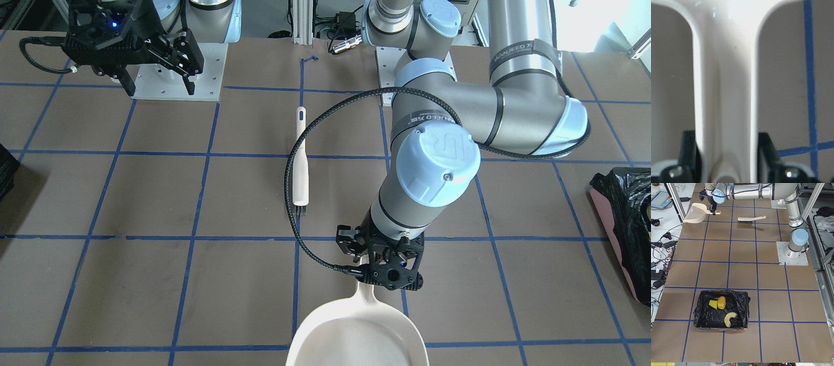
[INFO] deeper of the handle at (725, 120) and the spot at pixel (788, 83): The spot at pixel (788, 83)
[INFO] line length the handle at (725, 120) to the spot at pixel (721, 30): 2 in
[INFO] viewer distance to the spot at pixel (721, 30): 6 in
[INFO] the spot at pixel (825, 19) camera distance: 14 in
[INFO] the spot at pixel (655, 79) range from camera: 13 in
